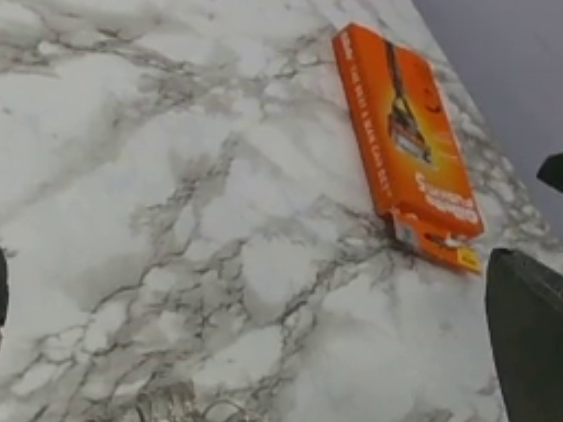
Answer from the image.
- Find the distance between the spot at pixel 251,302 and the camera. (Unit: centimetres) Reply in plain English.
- From the lens, the spot at pixel 251,302 is about 49.1cm away.
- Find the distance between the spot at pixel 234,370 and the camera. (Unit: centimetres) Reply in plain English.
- From the lens, the spot at pixel 234,370 is about 45.6cm away.
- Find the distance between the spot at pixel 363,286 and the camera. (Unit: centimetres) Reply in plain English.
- From the lens, the spot at pixel 363,286 is about 57.1cm away.
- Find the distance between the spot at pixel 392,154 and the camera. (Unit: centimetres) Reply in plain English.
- From the lens, the spot at pixel 392,154 is about 63.7cm away.
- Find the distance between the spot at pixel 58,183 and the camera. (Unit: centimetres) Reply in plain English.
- From the lens, the spot at pixel 58,183 is about 43.8cm away.
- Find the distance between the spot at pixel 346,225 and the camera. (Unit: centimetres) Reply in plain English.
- From the lens, the spot at pixel 346,225 is about 59.2cm away.
